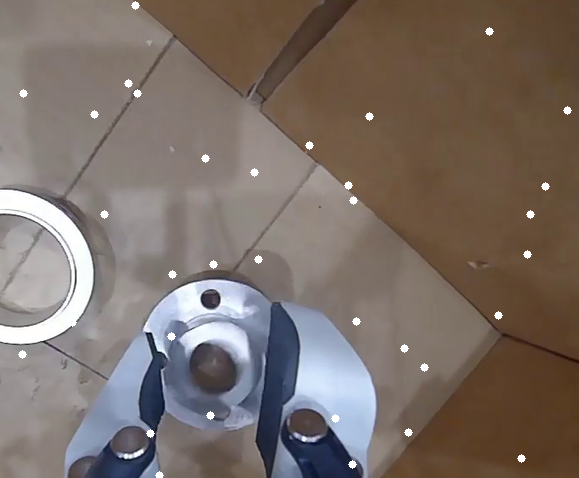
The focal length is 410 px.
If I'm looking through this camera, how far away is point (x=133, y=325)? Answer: 150 millimeters
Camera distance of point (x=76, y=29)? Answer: 143 millimeters
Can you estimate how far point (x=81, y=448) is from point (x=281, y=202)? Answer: 111 millimeters
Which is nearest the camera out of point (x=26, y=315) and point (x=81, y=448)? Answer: point (x=81, y=448)
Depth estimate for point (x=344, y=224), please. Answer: 170 millimeters
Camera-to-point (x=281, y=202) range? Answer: 164 millimeters
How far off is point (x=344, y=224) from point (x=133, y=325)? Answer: 92 millimeters
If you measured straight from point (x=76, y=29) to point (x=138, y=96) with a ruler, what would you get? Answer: 29 millimeters
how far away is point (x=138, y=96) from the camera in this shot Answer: 148 millimeters
